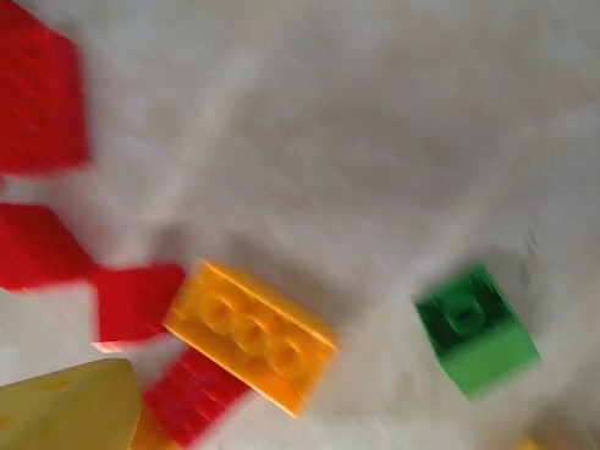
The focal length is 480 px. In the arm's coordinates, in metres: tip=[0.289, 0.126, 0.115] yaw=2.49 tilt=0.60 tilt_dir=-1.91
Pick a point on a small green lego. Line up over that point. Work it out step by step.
Small green lego: pixel (478, 329)
Where the gripper would land: (420, 321)
Error right in the image: about 0.021 m
Error up in the image: about -0.001 m
Image right, in the arm's axes = (cos(yaw), sin(yaw)) = (cos(2.49), sin(2.49)) = (-0.795, 0.606)
Image up, in the arm's axes = (-sin(yaw), cos(yaw)) = (-0.606, -0.795)
Move = error right * image right + error up * image up = 0.021 * (-0.795, 0.606) + (-0.001) * (-0.606, -0.795) = (-0.016, 0.014) m
Goal = tip + move = (0.289, 0.126) + (-0.016, 0.014) = (0.273, 0.140) m
Length of the move = sqrt((-0.016)^2 + 0.014^2) = 0.021 m
Lined up before the move (within 0.02 m)? 0.021 >= 0.02, so no
